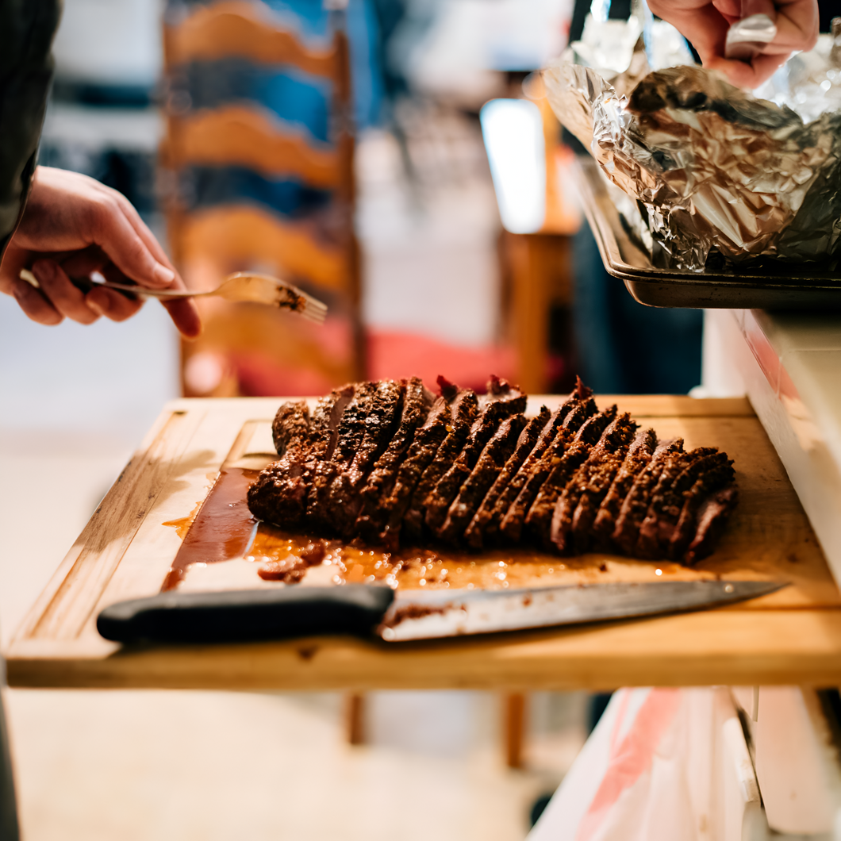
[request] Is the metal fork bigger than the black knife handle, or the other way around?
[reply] The metal fork
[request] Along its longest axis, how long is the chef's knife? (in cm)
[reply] 31.0 centimetres
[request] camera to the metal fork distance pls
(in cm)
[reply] 73.2 centimetres
